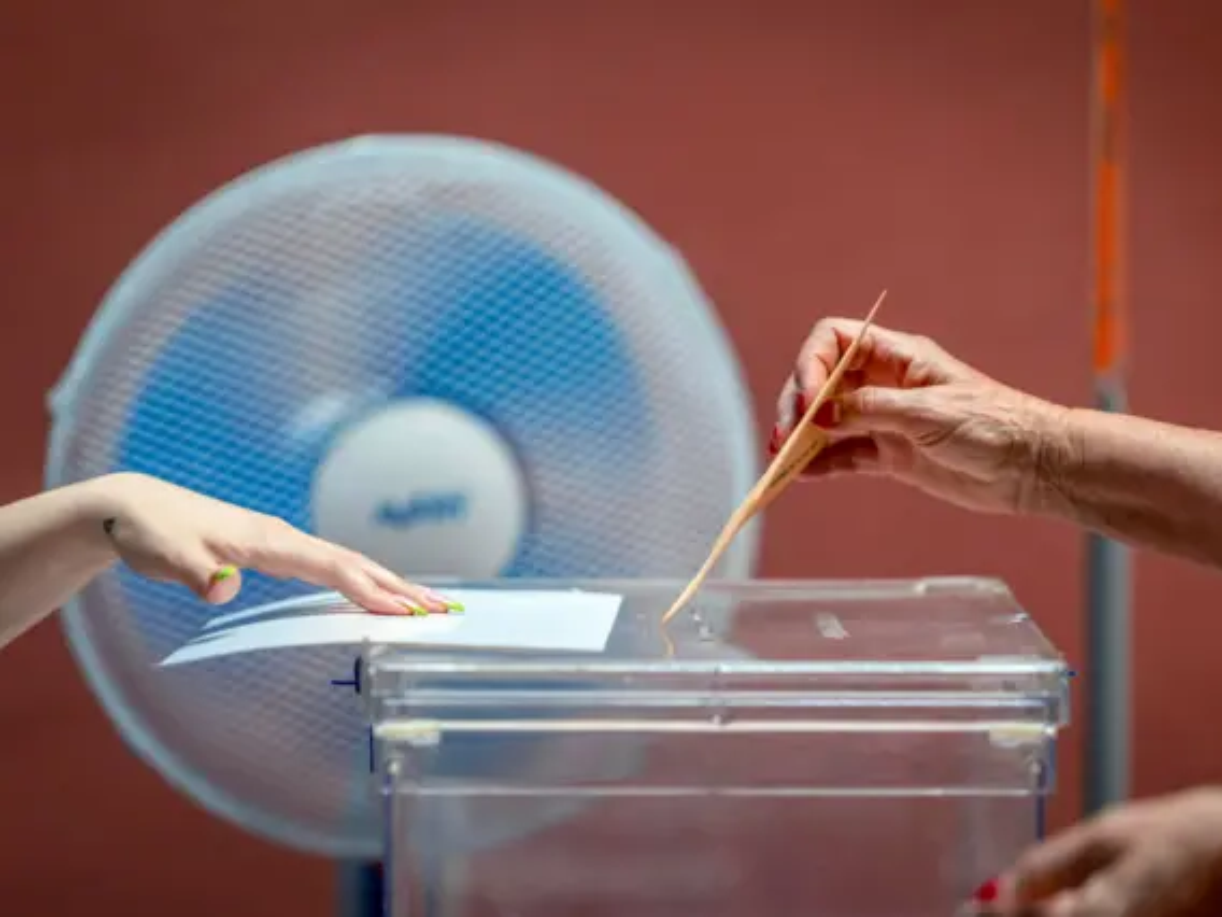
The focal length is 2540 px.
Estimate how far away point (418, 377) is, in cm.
149.6
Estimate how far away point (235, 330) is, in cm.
148.4
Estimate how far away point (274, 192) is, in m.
1.48
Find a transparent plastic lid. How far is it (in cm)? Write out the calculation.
Position in the image: (754, 661)
Endpoints: (373, 681), (1057, 655)
Apparent span = sqrt((1057 - 373)**2 + (681 - 655)**2) = 684 px
Physical span ~ 35.1 cm
Distance from the camera = focal length * physical span / apparent span = 2540 * 35.1 / 684 = 130.3 cm
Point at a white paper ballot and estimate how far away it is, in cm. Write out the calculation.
Position in the image: (437, 629)
Endpoints: (162, 664), (618, 612)
Apparent span = sqrt((618 - 162)**2 + (664 - 612)**2) = 459 px
Physical span ~ 24.8 cm
Distance from the camera = focal length * physical span / apparent span = 2540 * 24.8 / 459 = 137.2 cm
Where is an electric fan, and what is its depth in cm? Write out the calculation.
Position in the image: (390, 433)
Endpoints: (100, 692), (635, 220)
Apparent span = sqrt((635 - 100)**2 + (692 - 220)**2) = 713 px
Physical span ~ 41.7 cm
Distance from the camera = focal length * physical span / apparent span = 2540 * 41.7 / 713 = 148.6 cm
